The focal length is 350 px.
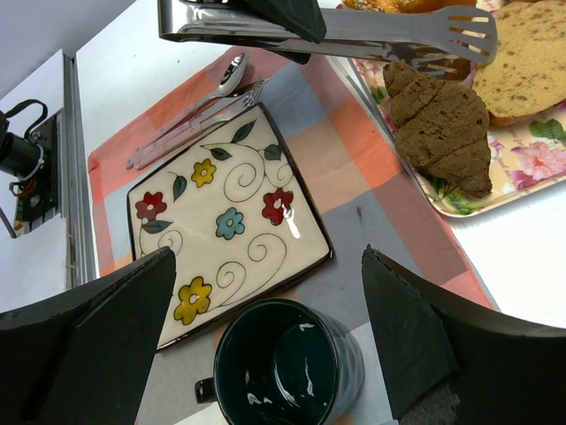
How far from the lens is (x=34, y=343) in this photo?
0.201 ft

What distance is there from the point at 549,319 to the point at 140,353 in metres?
0.259

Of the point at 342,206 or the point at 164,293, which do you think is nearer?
the point at 164,293

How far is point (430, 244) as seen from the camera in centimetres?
27.8

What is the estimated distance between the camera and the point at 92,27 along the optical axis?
28.29 inches

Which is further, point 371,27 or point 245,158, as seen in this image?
point 245,158

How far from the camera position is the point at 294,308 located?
0.232 m

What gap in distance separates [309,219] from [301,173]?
5.8 centimetres

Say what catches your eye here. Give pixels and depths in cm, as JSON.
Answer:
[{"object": "bread", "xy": [531, 63], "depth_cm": 26.9}]

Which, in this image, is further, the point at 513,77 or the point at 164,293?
the point at 513,77

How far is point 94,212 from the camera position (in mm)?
486

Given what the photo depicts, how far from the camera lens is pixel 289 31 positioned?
248mm

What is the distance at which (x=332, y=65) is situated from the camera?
0.385 meters

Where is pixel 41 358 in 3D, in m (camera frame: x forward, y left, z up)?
(0.063, 0.045, -0.026)

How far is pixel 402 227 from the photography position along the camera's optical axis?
0.293m

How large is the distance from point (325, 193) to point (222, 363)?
17.8cm

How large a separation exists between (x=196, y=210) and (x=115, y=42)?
46.1 centimetres

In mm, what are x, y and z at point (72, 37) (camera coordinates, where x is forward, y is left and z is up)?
(721, 445, 379)
